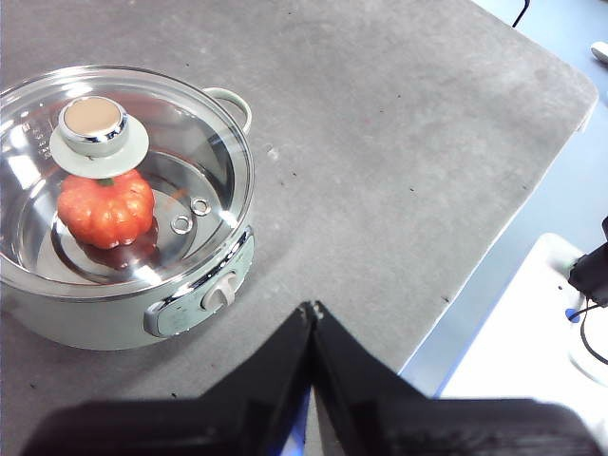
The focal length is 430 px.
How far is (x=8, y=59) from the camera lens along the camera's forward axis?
57.5 cm

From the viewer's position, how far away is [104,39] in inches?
24.76

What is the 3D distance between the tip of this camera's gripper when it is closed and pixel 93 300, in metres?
0.239

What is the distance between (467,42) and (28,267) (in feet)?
2.583

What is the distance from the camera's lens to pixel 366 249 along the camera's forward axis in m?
0.536

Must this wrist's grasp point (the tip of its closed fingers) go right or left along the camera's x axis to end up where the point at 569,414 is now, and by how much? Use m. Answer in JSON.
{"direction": "right", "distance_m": 0.033}

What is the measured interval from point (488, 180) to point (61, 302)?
0.561 metres

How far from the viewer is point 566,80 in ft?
2.641

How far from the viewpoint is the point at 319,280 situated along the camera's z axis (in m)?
0.501

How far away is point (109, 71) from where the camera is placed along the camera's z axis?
413 mm

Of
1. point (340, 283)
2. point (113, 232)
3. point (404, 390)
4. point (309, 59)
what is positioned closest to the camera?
point (404, 390)

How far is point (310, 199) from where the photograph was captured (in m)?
0.558

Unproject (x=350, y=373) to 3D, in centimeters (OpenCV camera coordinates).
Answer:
(0.8, 2.9, 8.7)

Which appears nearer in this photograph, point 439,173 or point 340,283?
point 340,283

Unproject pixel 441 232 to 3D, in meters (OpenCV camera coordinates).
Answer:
(0.172, 0.005, 0.570)

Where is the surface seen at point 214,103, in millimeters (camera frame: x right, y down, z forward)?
(-96, -124, 427)

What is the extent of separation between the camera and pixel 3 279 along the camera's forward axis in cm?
30.7

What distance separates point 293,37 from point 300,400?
709mm

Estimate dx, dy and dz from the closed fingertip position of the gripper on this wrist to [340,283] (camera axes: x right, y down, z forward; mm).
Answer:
(35, 38, 372)

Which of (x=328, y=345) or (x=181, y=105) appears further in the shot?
(x=181, y=105)

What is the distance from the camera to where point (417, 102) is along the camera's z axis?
69.6 cm

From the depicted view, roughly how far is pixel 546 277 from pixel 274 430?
567 millimetres

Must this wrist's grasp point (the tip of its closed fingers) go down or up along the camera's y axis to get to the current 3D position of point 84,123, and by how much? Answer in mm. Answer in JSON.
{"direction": "up", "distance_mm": 103}

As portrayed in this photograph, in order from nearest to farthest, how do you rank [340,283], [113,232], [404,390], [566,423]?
[566,423] < [404,390] < [113,232] < [340,283]

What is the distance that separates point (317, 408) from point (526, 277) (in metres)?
0.513

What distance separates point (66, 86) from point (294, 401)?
1.341 feet

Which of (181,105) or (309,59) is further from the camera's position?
(309,59)
